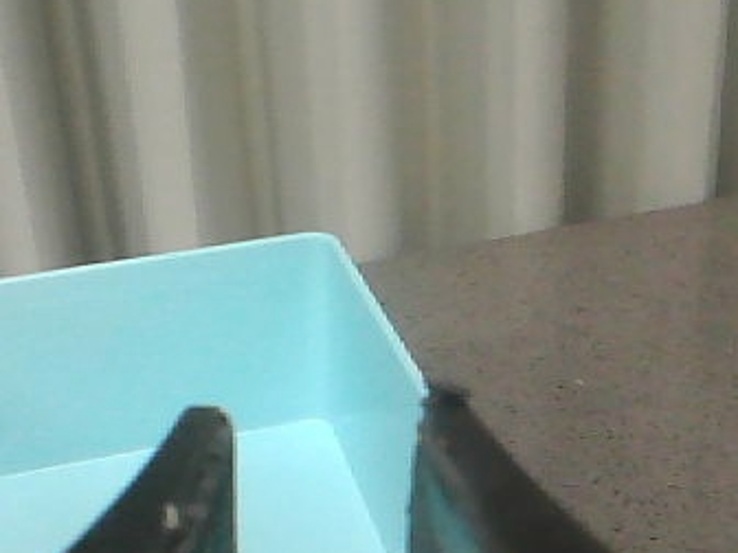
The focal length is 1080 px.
Query: What's the camera depth reading for the point at (312, 523)? Roughly is fine.
Result: ~486 mm
Query: What's the camera depth reading for the point at (18, 508)? Roughly is fine.
Result: ~503 mm
Query: What's the camera depth reading for the point at (624, 172)? Roughly is fine.
Result: ~793 mm
Query: What's the camera depth reading for the point at (69, 345)? Roughly is fine.
Result: ~511 mm
Query: What's the camera depth reading for the point at (176, 159)? Roughly is fine.
Result: ~685 mm
